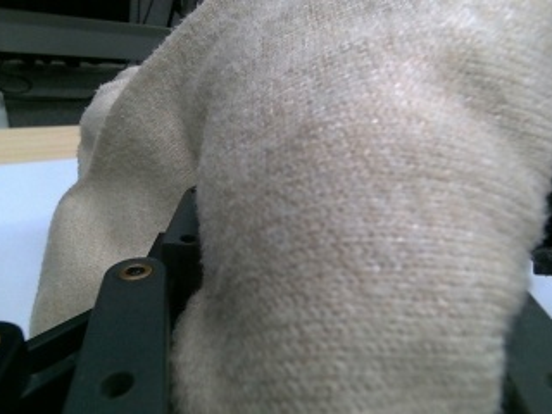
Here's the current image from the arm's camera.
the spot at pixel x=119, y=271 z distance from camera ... 8 cm.
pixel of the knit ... x=361, y=226
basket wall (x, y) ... Basket wall not visible.
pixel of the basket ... Not in view.
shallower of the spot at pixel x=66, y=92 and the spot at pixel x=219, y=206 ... The spot at pixel x=219, y=206.
